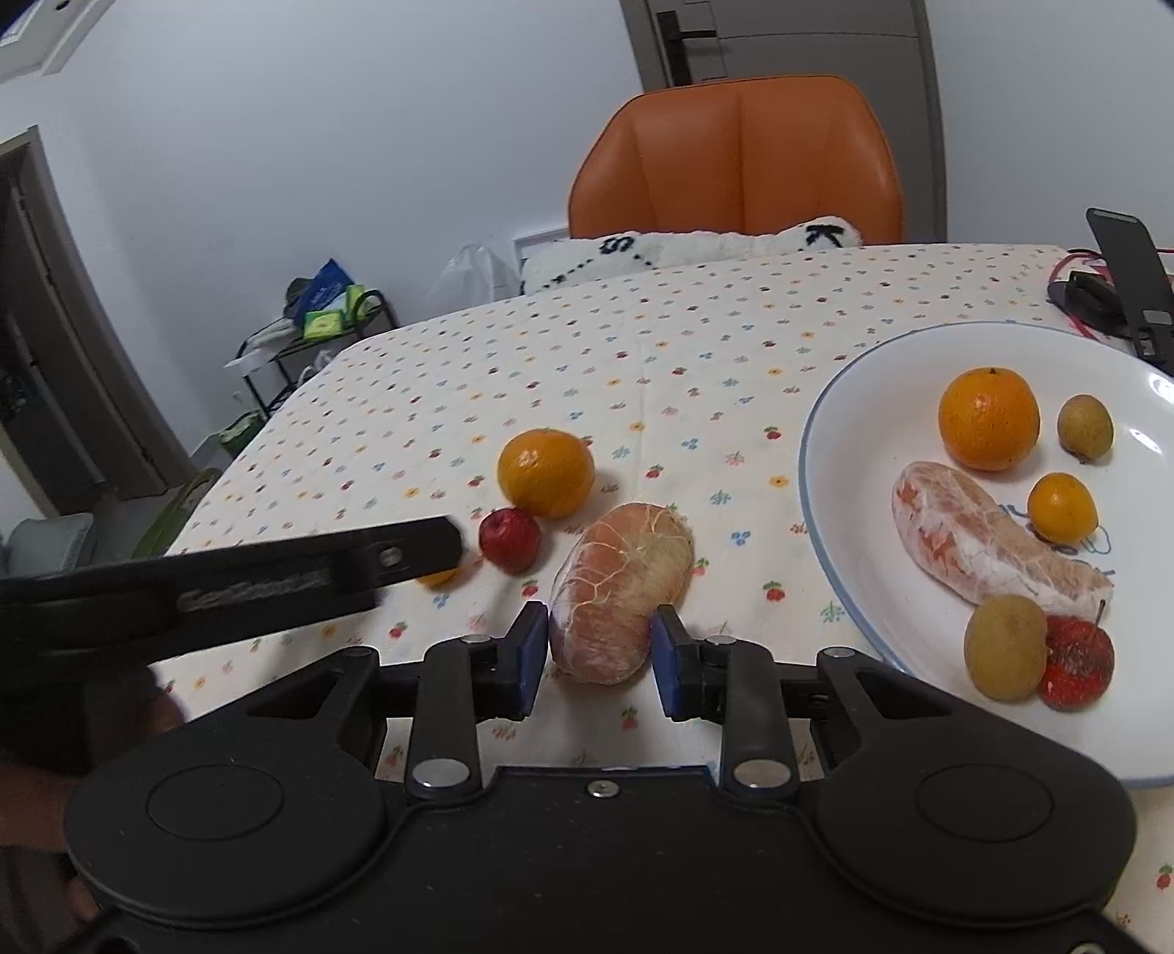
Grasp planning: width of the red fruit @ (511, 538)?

2.4 centimeters.

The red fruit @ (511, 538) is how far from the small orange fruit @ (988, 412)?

18.2 centimeters.

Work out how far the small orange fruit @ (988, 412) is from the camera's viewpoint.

16.0 centimeters.

